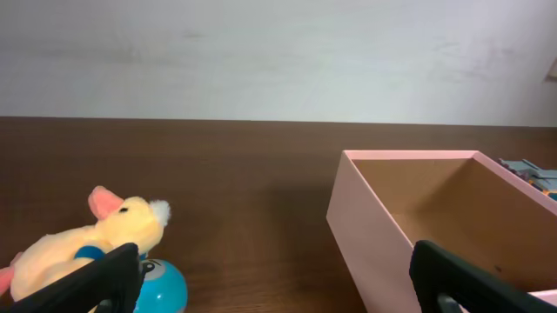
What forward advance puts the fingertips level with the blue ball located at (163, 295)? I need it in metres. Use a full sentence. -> Measured along the approach axis, the fingertips are short of the blue ball located at (163, 295) by 0.071 metres.
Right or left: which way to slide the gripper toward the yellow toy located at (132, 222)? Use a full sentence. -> From the hand's current position, the yellow toy located at (132, 222) is to the left.
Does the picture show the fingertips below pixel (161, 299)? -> No.
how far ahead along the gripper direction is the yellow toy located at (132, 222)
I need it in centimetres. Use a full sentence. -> Along the tool axis, the yellow toy located at (132, 222) sits beyond the tool tip by 11.7 centimetres.
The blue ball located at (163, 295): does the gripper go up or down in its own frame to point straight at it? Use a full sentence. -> In the gripper's frame, pointing straight at the blue ball located at (163, 295) requires the gripper to move down.
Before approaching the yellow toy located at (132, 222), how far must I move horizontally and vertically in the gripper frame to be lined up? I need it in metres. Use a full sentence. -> The alignment correction needed for the yellow toy located at (132, 222) in the end effector's frame is 0.123 metres to the left and 0.081 metres down.
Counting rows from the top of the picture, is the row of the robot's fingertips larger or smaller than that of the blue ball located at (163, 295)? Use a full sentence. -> The row number is smaller for the robot's fingertips.
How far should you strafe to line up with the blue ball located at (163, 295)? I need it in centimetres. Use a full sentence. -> With respect to the gripper tips, the lateral displacement of the blue ball located at (163, 295) is 8.6 centimetres to the left.
